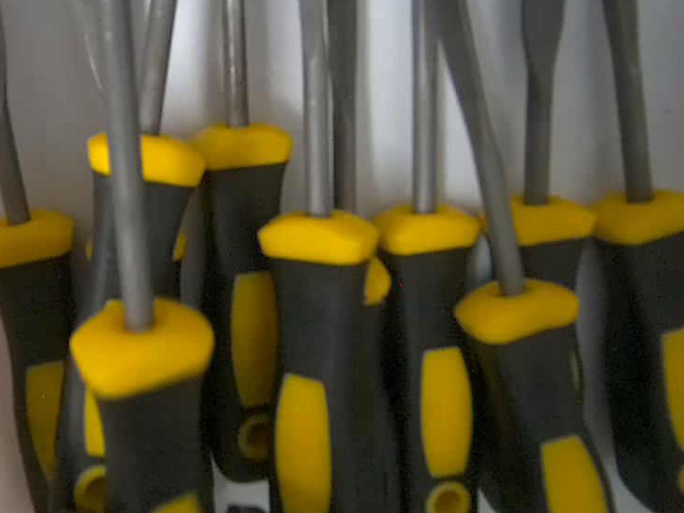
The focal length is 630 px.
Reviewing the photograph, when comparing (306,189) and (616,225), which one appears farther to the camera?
(616,225)

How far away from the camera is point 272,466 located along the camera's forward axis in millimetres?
106

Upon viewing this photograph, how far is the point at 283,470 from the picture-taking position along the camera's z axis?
0.343ft

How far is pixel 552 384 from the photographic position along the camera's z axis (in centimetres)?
12.1

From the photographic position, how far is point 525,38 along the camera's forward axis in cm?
11.3

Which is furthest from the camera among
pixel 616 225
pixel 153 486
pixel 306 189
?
pixel 616 225

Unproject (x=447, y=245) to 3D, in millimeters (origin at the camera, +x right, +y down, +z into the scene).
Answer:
(16, -2, 114)

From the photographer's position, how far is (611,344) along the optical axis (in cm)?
14.3

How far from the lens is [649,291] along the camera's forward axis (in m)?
0.132

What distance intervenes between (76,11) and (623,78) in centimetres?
9.6

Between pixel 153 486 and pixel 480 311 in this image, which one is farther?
pixel 480 311

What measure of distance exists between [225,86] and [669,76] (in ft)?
0.266

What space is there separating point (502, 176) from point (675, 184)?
4.2 cm

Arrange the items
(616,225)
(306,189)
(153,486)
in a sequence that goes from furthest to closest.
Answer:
1. (616,225)
2. (306,189)
3. (153,486)

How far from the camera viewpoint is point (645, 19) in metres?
0.126

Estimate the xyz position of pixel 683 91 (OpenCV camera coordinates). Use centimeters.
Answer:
(5.8, -2.9, 13.1)

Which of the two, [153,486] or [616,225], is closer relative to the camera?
[153,486]

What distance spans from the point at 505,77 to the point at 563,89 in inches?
0.56

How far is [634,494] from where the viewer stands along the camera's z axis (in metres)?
0.149

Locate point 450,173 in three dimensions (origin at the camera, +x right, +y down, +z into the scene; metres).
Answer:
(0.017, -0.014, 0.118)

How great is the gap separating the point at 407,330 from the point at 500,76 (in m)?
0.043

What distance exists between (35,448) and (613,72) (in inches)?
4.71

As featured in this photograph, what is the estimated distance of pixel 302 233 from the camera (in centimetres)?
10.0
